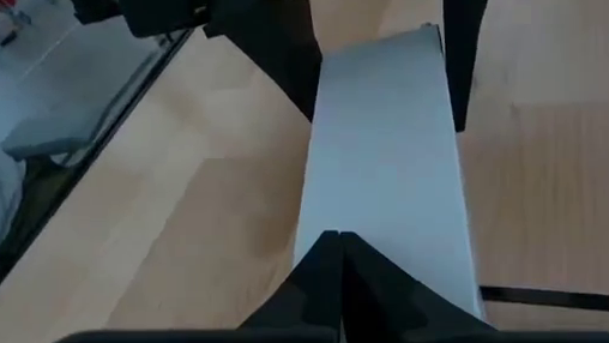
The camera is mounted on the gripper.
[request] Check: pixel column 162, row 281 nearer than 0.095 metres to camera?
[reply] no
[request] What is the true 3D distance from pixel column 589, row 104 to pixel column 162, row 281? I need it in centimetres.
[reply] 18.2 centimetres
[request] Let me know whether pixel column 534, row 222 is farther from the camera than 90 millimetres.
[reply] yes
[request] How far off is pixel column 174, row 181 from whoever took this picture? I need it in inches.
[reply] 8.2 inches
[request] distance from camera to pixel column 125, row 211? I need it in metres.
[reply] 0.212 metres
